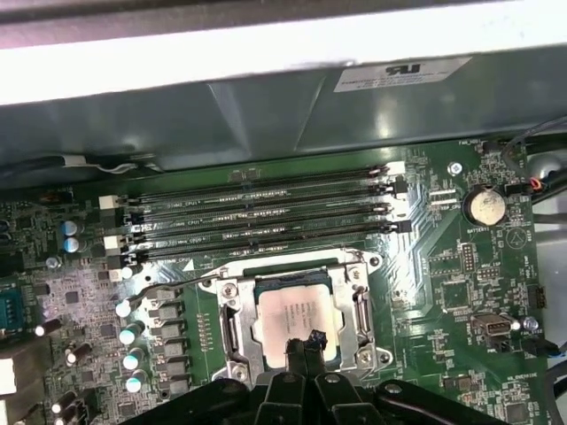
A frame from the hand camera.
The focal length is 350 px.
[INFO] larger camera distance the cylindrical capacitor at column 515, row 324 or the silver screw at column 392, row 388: The cylindrical capacitor
